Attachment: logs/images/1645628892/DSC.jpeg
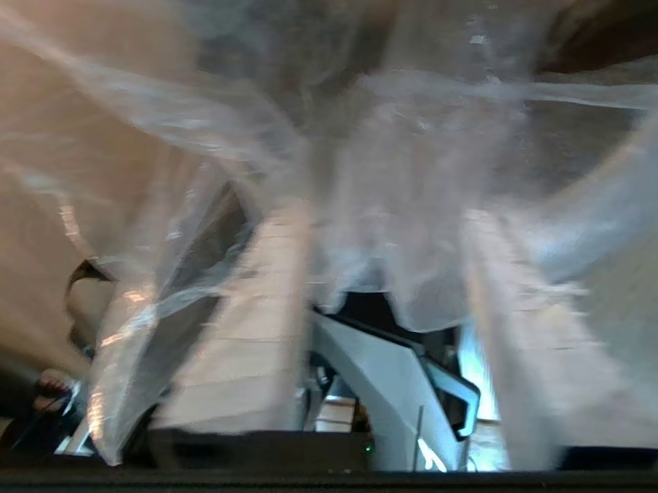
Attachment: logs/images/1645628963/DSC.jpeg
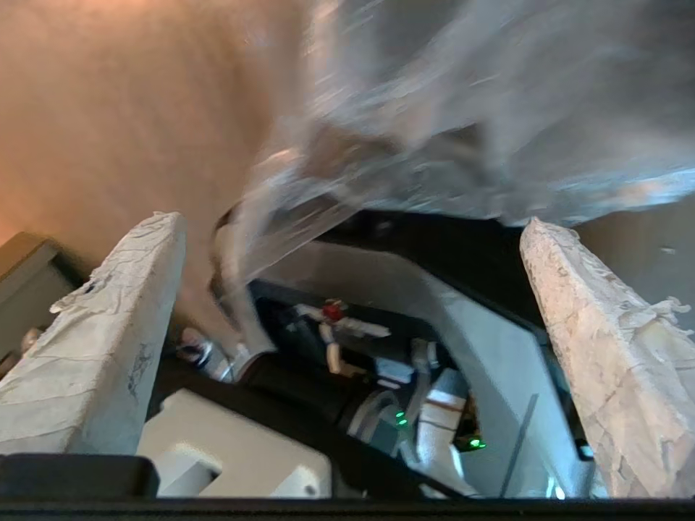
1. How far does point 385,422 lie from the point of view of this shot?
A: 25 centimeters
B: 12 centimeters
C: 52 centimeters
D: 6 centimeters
C
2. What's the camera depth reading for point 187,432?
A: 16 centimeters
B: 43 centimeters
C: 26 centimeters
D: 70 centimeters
B
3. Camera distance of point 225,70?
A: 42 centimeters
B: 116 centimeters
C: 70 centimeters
C
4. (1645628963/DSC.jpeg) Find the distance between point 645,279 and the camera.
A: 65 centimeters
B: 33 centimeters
A
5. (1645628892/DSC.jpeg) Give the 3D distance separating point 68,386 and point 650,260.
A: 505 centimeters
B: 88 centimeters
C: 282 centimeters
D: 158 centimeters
D
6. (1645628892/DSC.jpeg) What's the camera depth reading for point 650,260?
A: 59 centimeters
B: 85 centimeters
A
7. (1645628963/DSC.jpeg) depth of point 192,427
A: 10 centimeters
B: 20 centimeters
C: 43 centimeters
C
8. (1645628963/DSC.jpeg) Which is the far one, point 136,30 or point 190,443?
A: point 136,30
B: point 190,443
A
